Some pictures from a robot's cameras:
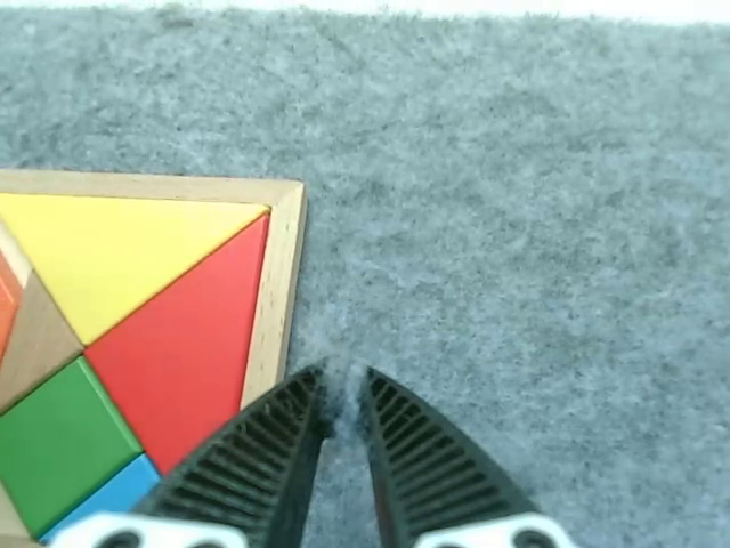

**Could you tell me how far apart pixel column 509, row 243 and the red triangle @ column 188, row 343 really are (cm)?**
10.4

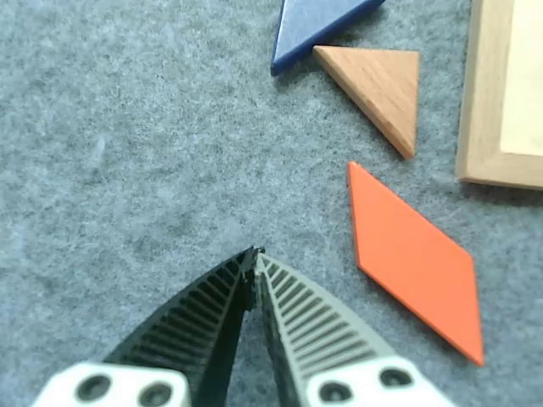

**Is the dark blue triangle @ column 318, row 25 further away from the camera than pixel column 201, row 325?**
Yes

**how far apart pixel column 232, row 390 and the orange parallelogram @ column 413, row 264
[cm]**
7.3

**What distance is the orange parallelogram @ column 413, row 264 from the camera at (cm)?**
12.0

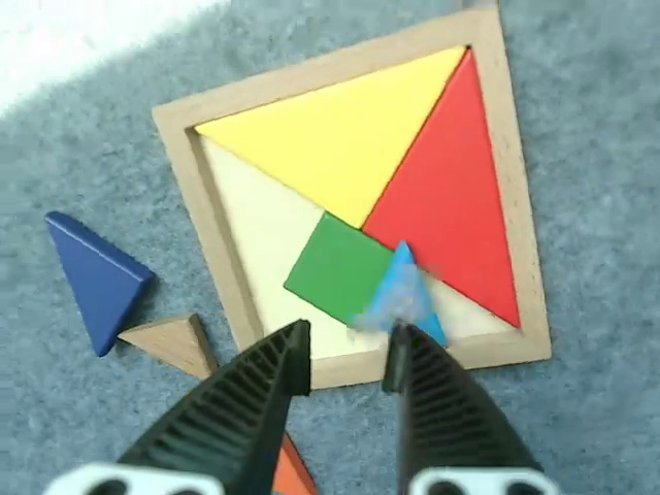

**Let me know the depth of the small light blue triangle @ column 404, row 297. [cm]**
16.7

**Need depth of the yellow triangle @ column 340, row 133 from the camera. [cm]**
15.9

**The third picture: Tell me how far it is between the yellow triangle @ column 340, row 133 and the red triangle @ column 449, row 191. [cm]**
4.2

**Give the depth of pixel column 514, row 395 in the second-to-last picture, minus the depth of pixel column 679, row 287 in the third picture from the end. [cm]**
-3.5

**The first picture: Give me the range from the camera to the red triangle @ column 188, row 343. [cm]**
15.2

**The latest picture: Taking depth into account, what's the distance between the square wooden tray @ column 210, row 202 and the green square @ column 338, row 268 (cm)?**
5.5

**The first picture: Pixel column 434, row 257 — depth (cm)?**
16.7

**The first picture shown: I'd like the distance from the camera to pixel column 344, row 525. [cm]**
14.2

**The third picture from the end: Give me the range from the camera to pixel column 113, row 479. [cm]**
14.0

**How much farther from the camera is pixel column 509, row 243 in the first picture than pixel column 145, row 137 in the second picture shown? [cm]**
3.2

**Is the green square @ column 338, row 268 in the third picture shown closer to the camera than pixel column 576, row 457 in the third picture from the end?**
No

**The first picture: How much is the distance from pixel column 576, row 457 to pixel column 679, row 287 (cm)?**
6.3

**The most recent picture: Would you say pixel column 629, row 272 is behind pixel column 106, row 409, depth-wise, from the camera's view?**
No

